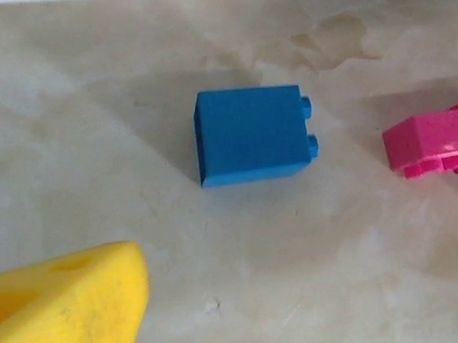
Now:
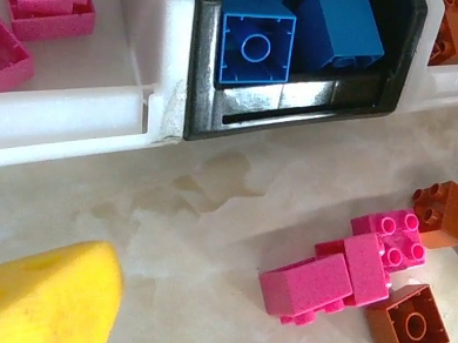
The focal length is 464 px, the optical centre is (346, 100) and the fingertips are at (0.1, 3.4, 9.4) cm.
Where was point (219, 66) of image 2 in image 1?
out of view
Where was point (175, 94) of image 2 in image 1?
out of view
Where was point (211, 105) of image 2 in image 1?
out of view
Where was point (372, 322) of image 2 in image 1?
out of view
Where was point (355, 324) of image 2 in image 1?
out of view
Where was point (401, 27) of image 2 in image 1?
out of view
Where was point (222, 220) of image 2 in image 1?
[340, 78]
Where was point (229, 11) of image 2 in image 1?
out of view
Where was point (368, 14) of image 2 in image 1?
out of view
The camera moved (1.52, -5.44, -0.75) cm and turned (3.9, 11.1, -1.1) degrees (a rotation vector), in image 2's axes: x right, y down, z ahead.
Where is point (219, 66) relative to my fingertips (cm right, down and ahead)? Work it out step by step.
Same point in image 1: out of view, so can't triangulate
Estimated depth ≈ 19.5 cm
Right of the camera = (x - centre x) * depth / focal length = (219 - 346) * 19.5 / 464 = -5.3 cm
Down from the camera = (y - centre y) * depth / focal length = (66 - 100) * 19.5 / 464 = -1.4 cm
Offset = (right, down, depth) - fingertips = (-5.3, -1.4, 19.5) - (0.1, 3.4, 9.4) = (-5.4, -4.8, 10.1) cm
Between the fingers? no
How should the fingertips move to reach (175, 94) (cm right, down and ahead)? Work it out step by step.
Same point in image 1: out of view, so can't triangulate
Estimated depth ≈ 18.7 cm
Right of the camera = (x - centre x) * depth / focal length = (175 - 346) * 18.7 / 464 = -6.9 cm
Down from the camera = (y - centre y) * depth / focal length = (94 - 100) * 18.7 / 464 = -0.2 cm
Offset = (right, down, depth) - fingertips = (-6.9, -0.2, 18.7) - (0.1, 3.4, 9.4) = (-7.0, -3.6, 9.3) cm
Between the fingers? no
